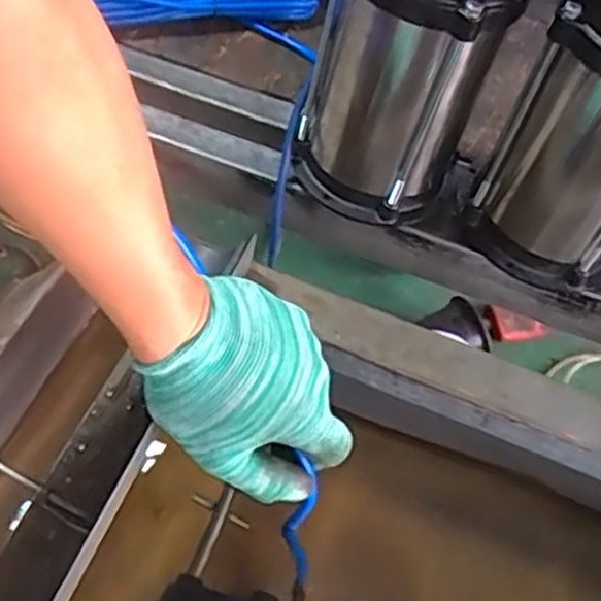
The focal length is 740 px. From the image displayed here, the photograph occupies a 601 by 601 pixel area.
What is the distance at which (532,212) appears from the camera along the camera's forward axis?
629 millimetres

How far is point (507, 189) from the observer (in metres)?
0.542

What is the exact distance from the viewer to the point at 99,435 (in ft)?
1.536

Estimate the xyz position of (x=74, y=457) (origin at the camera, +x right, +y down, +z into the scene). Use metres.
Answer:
(-0.134, 0.092, 0.457)

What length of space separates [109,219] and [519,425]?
12.61 inches

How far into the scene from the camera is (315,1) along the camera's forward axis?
70.4 cm

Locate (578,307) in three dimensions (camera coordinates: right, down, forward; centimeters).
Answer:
(21.8, 0.5, 57.8)

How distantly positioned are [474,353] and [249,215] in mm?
231

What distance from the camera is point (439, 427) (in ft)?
1.829

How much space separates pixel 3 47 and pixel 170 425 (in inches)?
9.03

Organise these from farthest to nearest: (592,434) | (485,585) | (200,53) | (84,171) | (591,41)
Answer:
(200,53)
(485,585)
(592,434)
(591,41)
(84,171)

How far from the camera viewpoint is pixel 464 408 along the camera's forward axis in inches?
20.53

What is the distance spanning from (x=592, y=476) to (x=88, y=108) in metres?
0.417

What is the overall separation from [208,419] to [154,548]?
0.754 feet

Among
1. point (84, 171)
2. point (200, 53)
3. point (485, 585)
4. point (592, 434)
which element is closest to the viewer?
point (84, 171)

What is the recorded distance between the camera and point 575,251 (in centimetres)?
53.1

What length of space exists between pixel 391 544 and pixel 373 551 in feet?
0.047

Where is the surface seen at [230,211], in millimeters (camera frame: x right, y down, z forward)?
(-62, -79, 648)

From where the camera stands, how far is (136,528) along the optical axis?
59.9cm

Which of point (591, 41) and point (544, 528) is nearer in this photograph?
point (591, 41)

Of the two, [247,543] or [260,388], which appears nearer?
[260,388]

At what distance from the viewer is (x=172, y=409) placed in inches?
16.30

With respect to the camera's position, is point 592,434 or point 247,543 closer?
point 592,434
